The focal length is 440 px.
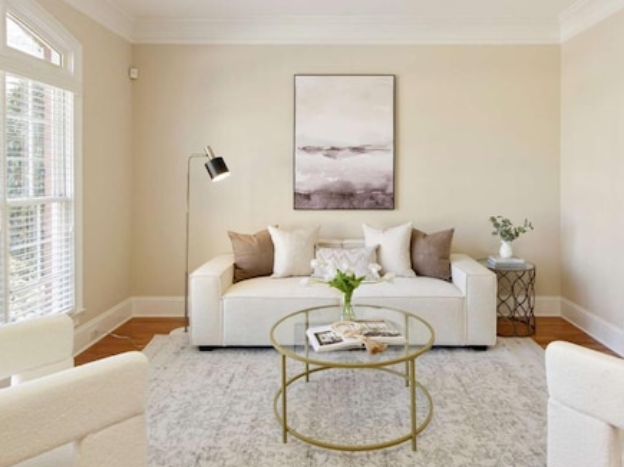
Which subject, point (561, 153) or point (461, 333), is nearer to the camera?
point (461, 333)

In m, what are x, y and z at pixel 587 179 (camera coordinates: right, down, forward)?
(2.41, -0.47, 3.60)

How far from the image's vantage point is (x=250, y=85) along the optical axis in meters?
4.23

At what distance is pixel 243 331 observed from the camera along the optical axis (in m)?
3.40

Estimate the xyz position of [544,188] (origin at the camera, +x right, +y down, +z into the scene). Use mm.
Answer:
(2261, -438, 4041)

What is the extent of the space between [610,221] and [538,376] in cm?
144

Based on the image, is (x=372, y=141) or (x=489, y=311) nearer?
(x=489, y=311)

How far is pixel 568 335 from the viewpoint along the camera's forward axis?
358 cm

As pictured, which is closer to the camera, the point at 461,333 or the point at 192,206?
the point at 461,333

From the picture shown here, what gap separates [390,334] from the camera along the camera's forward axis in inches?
93.0

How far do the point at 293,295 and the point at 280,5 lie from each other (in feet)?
8.04

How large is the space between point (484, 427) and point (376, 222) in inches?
90.3

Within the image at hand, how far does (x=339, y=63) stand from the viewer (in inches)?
163

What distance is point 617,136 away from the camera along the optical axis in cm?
317

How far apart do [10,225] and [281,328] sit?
184cm

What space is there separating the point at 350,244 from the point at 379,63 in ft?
5.74

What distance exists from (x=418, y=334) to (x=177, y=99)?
3.20 meters

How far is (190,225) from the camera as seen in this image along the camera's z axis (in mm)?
4345

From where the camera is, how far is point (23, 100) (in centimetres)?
294

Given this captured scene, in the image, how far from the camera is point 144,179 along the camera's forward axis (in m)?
4.35

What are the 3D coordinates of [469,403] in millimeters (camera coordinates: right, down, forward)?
(932, 1000, 2492)
